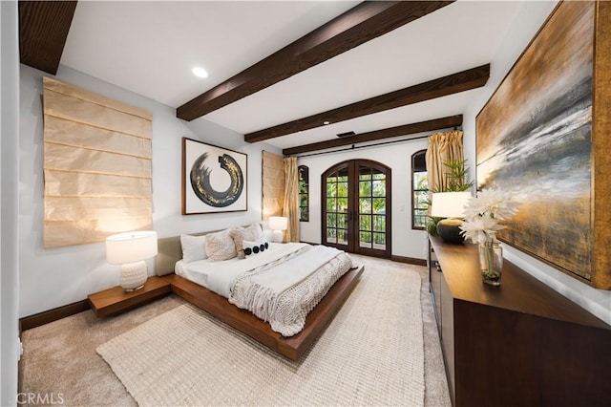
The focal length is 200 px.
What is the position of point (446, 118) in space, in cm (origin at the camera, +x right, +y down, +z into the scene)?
(215, -129, 311)

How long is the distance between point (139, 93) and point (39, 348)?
8.78 feet

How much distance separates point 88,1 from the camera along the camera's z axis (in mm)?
1354

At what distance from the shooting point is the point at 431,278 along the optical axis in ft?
8.24

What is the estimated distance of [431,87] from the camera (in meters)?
2.16

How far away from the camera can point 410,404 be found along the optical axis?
4.11ft

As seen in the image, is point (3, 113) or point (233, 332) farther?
point (233, 332)

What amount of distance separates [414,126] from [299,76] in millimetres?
2216

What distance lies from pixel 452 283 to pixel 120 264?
3.00 metres

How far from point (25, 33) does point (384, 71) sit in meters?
2.87

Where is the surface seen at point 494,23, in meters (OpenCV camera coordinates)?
(1.39, -1.32, 1.50)

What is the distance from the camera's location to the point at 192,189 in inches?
120

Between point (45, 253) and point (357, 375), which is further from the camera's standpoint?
point (45, 253)

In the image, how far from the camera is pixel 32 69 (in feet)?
6.16

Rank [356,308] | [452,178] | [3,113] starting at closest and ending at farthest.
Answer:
[3,113]
[356,308]
[452,178]

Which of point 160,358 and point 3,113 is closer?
point 3,113

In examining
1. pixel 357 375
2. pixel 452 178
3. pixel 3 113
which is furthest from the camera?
pixel 452 178

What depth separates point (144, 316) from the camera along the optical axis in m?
2.10

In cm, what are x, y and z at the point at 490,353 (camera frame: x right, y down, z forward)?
(85, 69, 93)

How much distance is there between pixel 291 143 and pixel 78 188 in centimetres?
345

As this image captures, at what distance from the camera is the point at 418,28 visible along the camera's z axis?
155 centimetres

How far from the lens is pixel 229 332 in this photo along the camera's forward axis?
188 centimetres

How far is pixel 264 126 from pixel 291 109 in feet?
2.77
